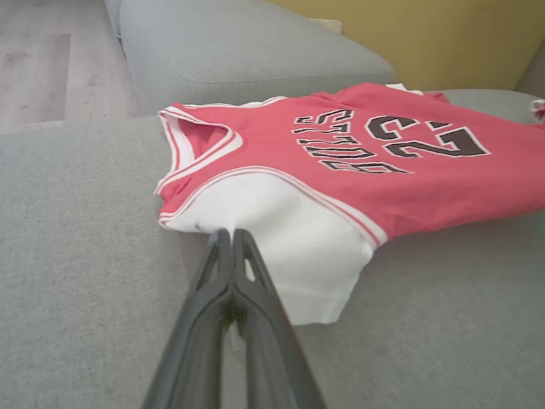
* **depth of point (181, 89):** 622 mm.
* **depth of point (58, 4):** 2502 mm.
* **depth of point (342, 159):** 285 mm.
